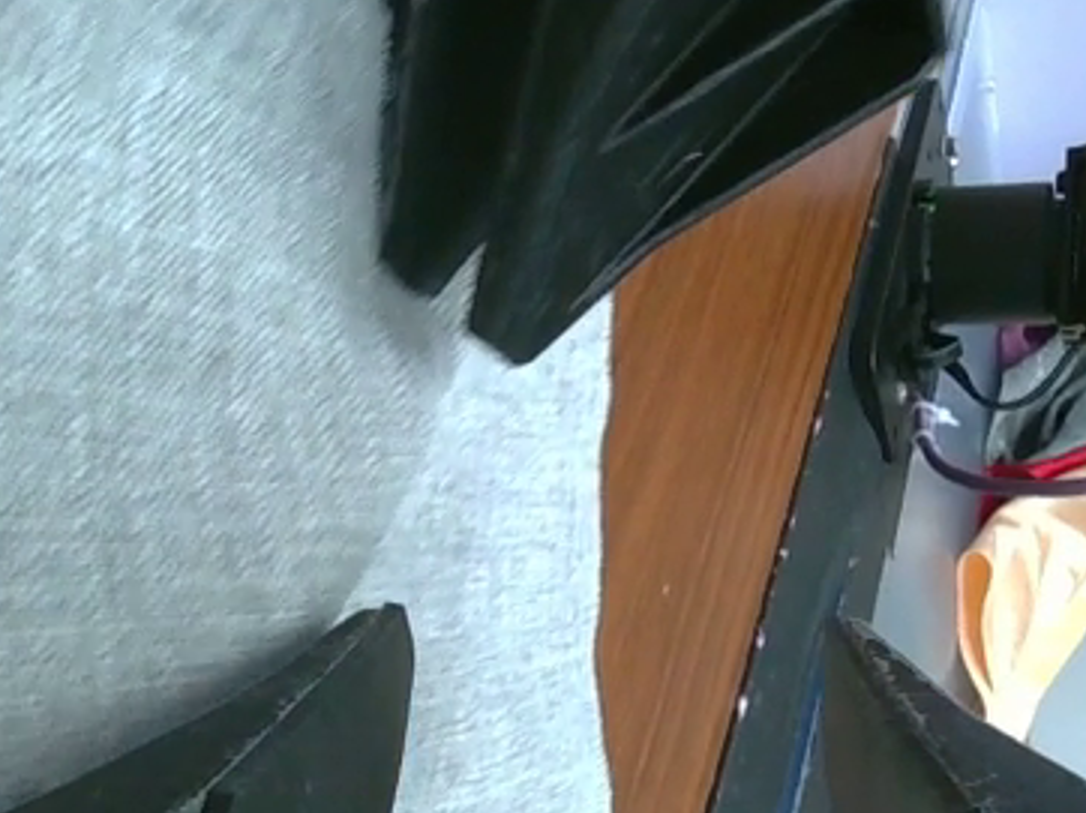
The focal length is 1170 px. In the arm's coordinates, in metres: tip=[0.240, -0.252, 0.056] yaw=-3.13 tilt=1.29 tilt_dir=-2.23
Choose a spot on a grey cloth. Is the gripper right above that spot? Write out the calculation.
Grey cloth: pixel (79, 412)
Going straight down, the gripper lands at: (331, 616)
Error right in the picture ≈ -0.044 m
Error up in the picture ≈ 0.028 m
Picture right, in the arm's axes = (cos(yaw), sin(yaw)) = (cos(-3.13), sin(-3.13)) = (-1.000, -0.012)
Picture up, in the arm's axes = (-sin(yaw), cos(yaw)) = (0.012, -1.000)
Move = error right * picture right + error up * picture up = -0.044 * (-1.000, -0.012) + 0.028 * (0.012, -1.000) = (0.044, -0.027) m
Goal = tip + move = (0.240, -0.252) + (0.044, -0.027) = (0.284, -0.279) m
Distance to move = sqrt(0.044^2 + (-0.027)^2) = 0.052 m
Lined up (within 0.02 m)? 0.052 >= 0.02, so no
